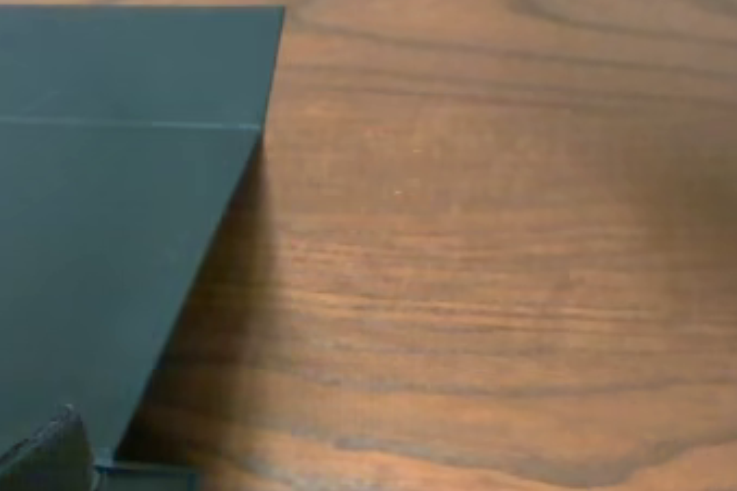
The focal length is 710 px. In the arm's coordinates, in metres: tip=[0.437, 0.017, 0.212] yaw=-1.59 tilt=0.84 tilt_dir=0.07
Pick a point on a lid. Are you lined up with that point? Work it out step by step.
Lid: at (61, 227)
Going straight down, the gripper lands at: (476, 489)
Gap right in the picture ≈ -0.183 m
Gap up in the picture ≈ 0.109 m
Picture right, in the arm's axes = (cos(yaw), sin(yaw)) = (cos(-1.59), sin(-1.59)) = (-0.019, -1.000)
Picture up, in the arm's axes = (-sin(yaw), cos(yaw)) = (1.000, -0.019)
Move = gap right × picture right + gap up × picture up = -0.183 × (-0.019, -1.000) + 0.109 × (1.000, -0.019) = (0.112, 0.181) m
Goal = tip + move = (0.437, 0.017) + (0.112, 0.181) = (0.549, 0.198) m
Length of the move = √(0.112² + 0.181²) = 0.213 m
Lined up (within 0.02 m)? 0.213 ≥ 0.02, so no
